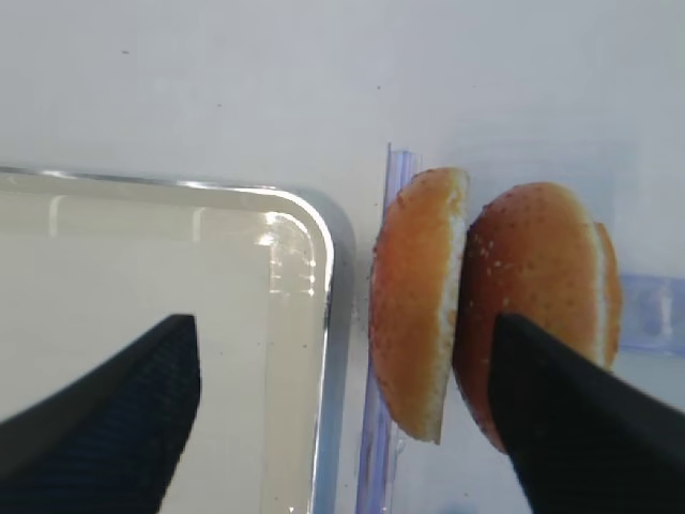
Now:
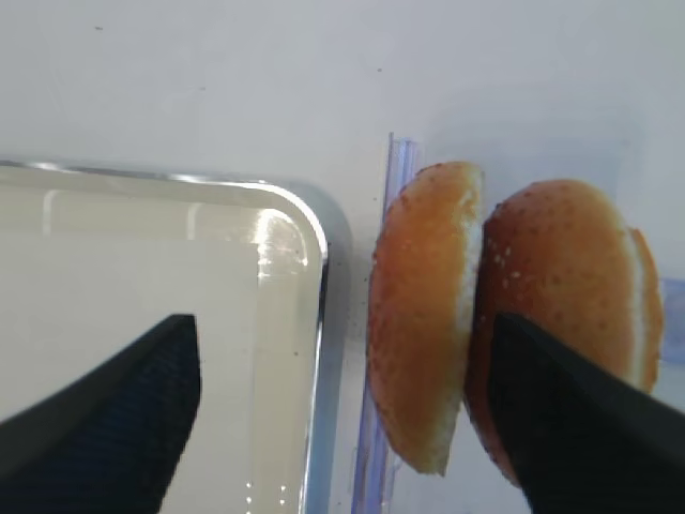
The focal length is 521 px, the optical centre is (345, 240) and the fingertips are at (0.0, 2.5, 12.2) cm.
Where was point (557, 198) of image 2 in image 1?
[532, 197]
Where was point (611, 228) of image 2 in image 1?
[577, 221]
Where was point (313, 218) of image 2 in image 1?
[320, 222]
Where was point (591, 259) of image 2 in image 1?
[560, 247]
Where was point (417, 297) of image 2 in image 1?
[410, 281]
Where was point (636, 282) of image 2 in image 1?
[598, 266]
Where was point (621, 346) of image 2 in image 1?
[586, 320]
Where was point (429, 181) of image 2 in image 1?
[421, 184]
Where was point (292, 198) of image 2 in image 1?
[301, 203]
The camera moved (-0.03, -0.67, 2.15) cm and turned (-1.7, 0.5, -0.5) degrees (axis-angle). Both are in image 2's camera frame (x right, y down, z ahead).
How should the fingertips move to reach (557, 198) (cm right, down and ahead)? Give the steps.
Same point in image 1: (532, 197)
Lens distortion: small
Without the rotation = (532, 197) rotated by (1.7, -0.5, 0.5) degrees = (528, 183)
Shift in x = 528 - 557 = -29 px
Pixels from centre = 528 - 345 = 183 px
Depth = (focal length * move right - pixels from centre * move ahead) / shift = (521 * (-0.03) - 183 * 2.15) / (-29) = (-15.63 - 393.45) / (-29) = -409.08 / (-29) = 14.1 cm
Right of the camera = (x - centre x) * depth / focal length = (557 - 345) * 14.1 / 521 = 5.7 cm
Down from the camera = (y - centre y) * depth / focal length = (198 - 240) * 14.1 / 521 = -1.1 cm
From the fingertips = (right, down, depth) - fingertips = (5.7, -1.1, 14.1) - (0.0, 2.5, 12.2) = (5.7, -3.6, 1.9) cm
Between the fingers? no
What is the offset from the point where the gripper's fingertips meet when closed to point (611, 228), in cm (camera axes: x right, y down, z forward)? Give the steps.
Same point in image 1: (577, 221)
Lens distortion: small
Without the rotation = (577, 221) rotated by (1.7, -0.5, 0.5) degrees = (572, 208)
Shift in x = 572 - 611 = -39 px
Pixels from centre = 572 - 345 = 227 px
Depth = (focal length * move right - pixels from centre * move ahead) / shift = (521 * (-0.03) - 227 * 2.15) / (-39) = (-15.63 - 488.05) / (-39) = -503.68 / (-39) = 12.9 cm
Right of the camera = (x - centre x) * depth / focal length = (611 - 345) * 12.9 / 521 = 6.6 cm
Down from the camera = (y - centre y) * depth / focal length = (228 - 240) * 12.9 / 521 = -0.3 cm
From the fingertips = (right, down, depth) - fingertips = (6.6, -0.3, 12.9) - (0.0, 2.5, 12.2) = (6.6, -2.8, 0.7) cm
Between the fingers? no
